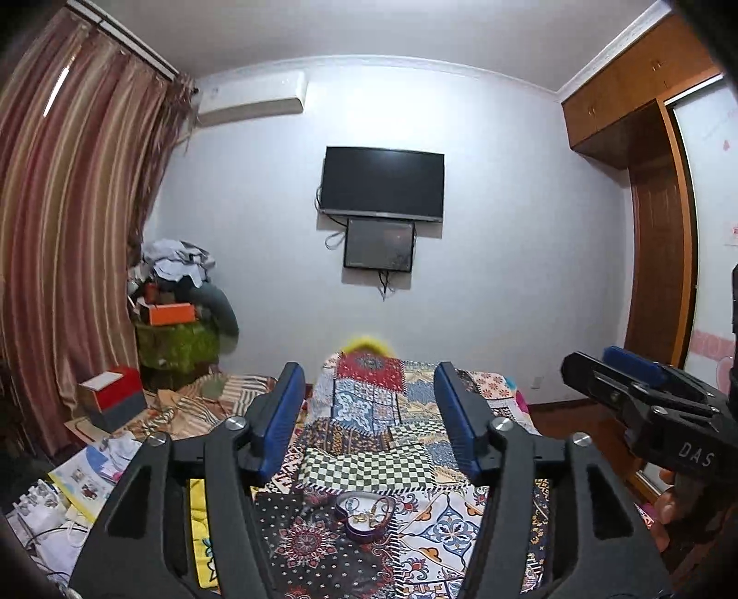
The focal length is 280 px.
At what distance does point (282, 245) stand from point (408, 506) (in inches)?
62.68

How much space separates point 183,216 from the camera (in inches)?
66.36

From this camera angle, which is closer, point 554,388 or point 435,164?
point 435,164

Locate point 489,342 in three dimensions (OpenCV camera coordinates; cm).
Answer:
(78.3, 29.6, 172.9)

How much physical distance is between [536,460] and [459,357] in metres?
1.79

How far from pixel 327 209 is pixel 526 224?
128.4 centimetres

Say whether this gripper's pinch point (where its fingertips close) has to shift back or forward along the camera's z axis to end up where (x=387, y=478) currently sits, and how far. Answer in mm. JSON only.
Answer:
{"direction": "forward", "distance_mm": 326}

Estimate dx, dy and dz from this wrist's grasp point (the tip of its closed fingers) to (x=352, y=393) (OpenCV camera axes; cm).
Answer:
(-5.3, 26.0, 70.2)

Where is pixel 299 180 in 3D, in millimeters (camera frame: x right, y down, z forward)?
(-445, -737, 1650)

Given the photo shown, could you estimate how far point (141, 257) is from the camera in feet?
4.97

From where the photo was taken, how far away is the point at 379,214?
62.91 inches

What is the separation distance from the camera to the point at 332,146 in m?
1.56

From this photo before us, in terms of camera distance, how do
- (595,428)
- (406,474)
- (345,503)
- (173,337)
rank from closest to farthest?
(345,503) → (406,474) → (173,337) → (595,428)

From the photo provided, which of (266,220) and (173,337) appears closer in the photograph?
(173,337)

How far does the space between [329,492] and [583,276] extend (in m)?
2.12

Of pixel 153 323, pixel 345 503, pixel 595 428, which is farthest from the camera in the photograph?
pixel 595 428

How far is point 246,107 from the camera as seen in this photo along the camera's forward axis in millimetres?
1503

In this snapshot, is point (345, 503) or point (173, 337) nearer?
point (345, 503)

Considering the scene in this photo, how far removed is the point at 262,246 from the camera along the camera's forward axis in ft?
5.57

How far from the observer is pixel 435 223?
65.14 inches

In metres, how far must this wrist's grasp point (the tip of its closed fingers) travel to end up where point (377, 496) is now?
0.41

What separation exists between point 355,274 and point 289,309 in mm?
469

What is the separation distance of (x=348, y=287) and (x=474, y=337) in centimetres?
86.3

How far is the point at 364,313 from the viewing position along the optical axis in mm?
1731

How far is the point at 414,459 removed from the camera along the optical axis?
0.51 m

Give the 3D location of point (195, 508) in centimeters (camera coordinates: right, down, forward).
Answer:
(-33.6, 41.0, 35.2)

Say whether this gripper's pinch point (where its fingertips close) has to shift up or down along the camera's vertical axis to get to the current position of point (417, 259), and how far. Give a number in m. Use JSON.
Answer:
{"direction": "up", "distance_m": 0.262}
